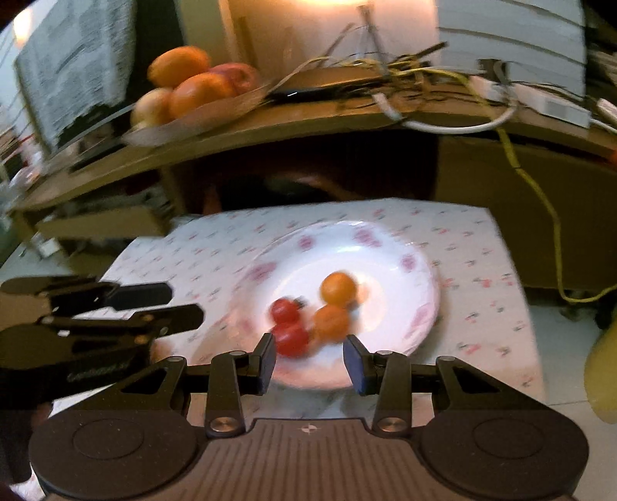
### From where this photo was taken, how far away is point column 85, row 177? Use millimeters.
412 mm

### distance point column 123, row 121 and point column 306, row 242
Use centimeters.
75.2 cm

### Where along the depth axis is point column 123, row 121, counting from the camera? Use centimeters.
61.9 cm

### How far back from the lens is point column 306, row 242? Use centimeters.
29.9 cm

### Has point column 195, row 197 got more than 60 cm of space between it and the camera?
no

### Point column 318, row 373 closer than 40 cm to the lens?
yes

